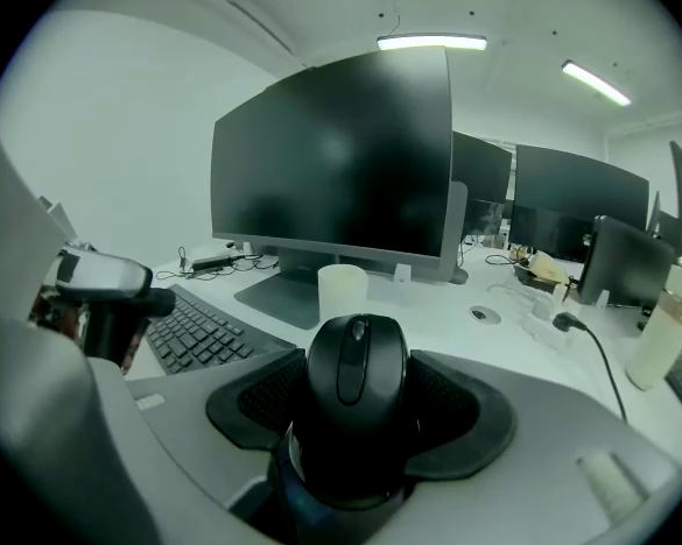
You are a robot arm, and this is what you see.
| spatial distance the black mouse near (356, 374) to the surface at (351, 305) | 11.9 cm. |
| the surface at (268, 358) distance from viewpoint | 9.0 cm. |
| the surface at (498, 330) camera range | 23.0 cm. |
